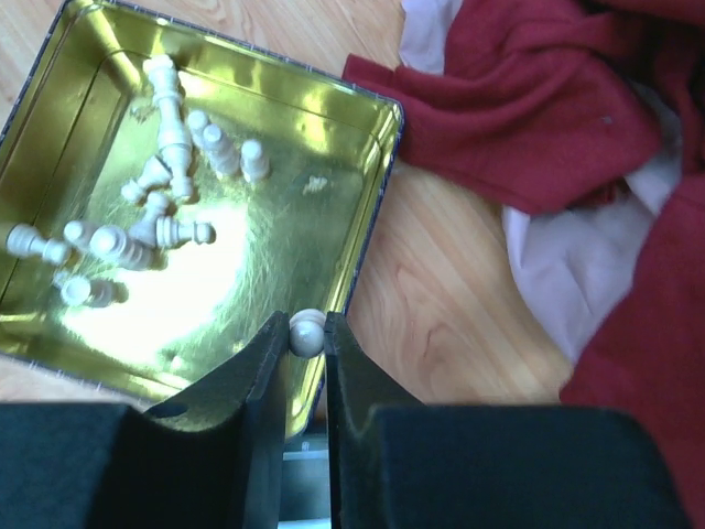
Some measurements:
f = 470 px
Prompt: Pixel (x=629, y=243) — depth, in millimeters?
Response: That's 241 mm.

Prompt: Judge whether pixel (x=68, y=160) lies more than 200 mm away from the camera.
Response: Yes.

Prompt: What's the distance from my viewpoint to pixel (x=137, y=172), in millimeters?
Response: Depth: 256 mm.

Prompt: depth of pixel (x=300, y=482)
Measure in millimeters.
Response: Depth: 235 mm.

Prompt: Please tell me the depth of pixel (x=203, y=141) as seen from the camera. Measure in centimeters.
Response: About 24.8 cm from the camera.

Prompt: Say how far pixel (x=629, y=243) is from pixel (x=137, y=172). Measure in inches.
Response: About 10.3 in, straight-line.

